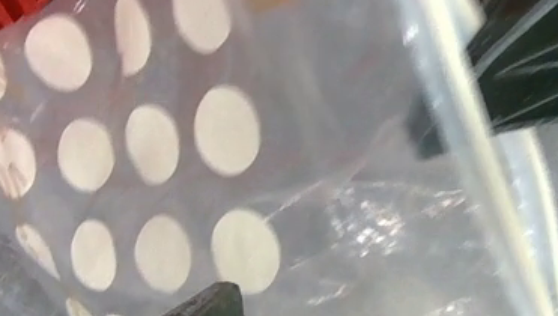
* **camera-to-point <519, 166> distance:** 21.4 cm.
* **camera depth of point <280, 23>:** 19.7 cm.
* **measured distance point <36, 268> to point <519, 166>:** 26.4 cm.
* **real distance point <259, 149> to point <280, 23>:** 4.4 cm.
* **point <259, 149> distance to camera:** 22.0 cm.
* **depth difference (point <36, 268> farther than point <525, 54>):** 18.2 cm.
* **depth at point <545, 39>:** 18.2 cm.
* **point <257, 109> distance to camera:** 21.5 cm.
